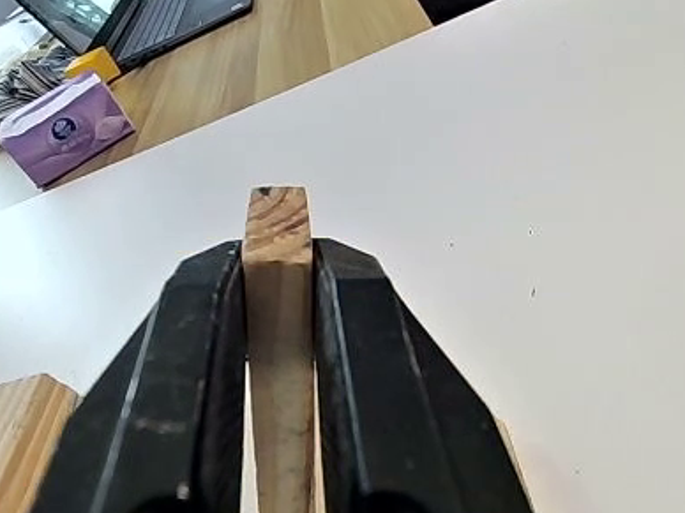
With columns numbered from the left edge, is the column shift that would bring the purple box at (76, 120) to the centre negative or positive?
positive
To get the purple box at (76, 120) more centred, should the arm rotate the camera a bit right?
no
